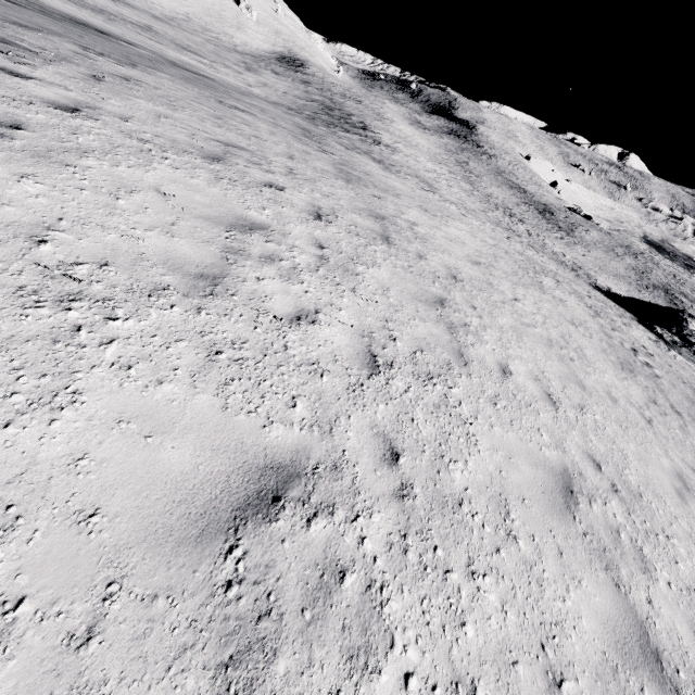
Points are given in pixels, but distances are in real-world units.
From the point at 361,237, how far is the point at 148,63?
36.8ft

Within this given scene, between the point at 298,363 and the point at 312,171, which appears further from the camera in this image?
the point at 312,171

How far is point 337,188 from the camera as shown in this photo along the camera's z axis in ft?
33.0

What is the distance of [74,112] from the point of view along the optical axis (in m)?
5.21

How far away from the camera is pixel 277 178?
776 centimetres

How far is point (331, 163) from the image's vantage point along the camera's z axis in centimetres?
1291

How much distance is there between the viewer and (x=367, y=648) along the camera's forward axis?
2.24 m

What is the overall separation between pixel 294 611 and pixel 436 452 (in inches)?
88.1

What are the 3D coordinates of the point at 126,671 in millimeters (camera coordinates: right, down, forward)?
(-1071, 1571, 1685)

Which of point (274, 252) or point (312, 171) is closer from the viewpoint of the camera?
point (274, 252)

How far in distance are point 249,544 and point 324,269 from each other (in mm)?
4297

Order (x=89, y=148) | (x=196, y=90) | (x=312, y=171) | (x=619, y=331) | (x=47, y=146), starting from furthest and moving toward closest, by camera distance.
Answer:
(x=619, y=331) → (x=196, y=90) → (x=312, y=171) → (x=89, y=148) → (x=47, y=146)

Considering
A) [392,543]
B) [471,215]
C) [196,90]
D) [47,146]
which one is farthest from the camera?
[471,215]

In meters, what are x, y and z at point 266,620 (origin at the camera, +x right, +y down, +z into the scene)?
(-0.49, 1.64, 2.09)

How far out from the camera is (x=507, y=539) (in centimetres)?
351

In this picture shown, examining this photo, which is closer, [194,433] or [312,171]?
[194,433]

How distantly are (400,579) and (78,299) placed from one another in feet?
11.5

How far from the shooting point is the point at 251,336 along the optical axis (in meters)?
3.74

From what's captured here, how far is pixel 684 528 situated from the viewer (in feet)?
18.1

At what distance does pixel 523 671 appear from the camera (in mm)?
2641

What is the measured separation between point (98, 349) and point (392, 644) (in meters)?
3.05

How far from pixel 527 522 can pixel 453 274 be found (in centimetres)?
711

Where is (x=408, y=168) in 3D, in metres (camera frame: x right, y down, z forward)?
(5.69, -16.56, 32.22)
